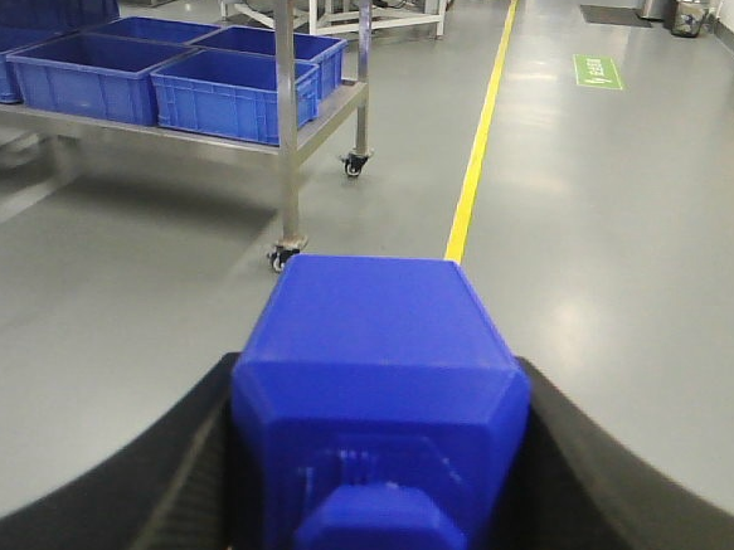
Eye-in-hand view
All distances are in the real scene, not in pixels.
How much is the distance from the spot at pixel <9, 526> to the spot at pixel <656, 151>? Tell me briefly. Around 3.13 m, point to point.
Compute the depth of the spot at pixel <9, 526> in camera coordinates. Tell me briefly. Looks like 0.07 m.
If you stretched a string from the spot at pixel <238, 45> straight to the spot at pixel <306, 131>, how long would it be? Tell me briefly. Around 0.61 m, point to point.
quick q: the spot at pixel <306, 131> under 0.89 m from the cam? No
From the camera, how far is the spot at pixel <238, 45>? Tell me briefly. The camera is 2.22 m from the spot at pixel <238, 45>.
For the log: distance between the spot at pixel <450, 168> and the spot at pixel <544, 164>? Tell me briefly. About 0.43 m.
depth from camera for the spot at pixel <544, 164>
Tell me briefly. I'd estimate 2.68 m.
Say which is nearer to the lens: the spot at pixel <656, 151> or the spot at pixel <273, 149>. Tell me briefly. The spot at pixel <273, 149>, I think.
